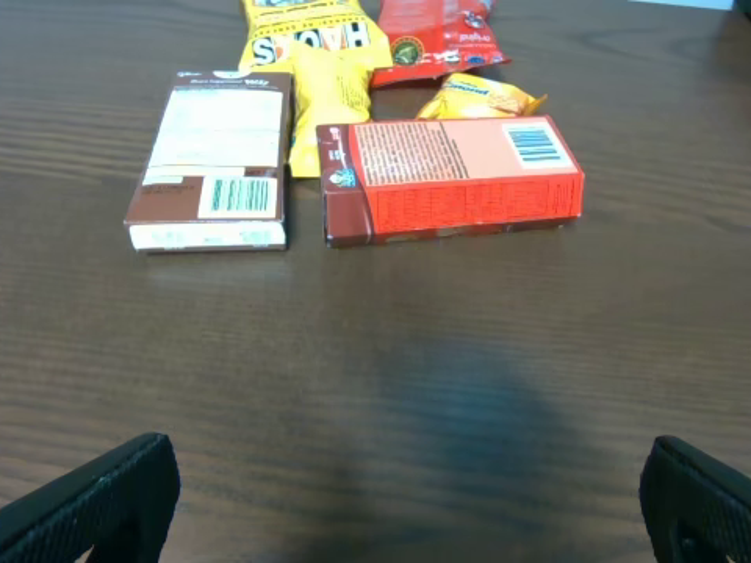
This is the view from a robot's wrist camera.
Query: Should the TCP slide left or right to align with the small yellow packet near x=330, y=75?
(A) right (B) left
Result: (B)
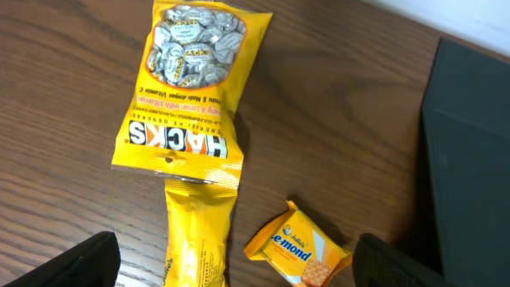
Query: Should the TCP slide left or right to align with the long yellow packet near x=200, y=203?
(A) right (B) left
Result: (B)
